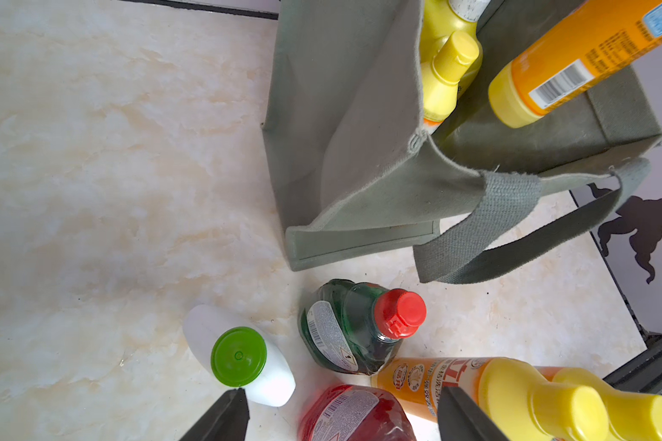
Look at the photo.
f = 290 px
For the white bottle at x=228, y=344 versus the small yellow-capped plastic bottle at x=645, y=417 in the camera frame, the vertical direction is up.
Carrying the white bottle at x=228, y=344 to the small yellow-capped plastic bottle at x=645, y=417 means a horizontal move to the right in the frame.
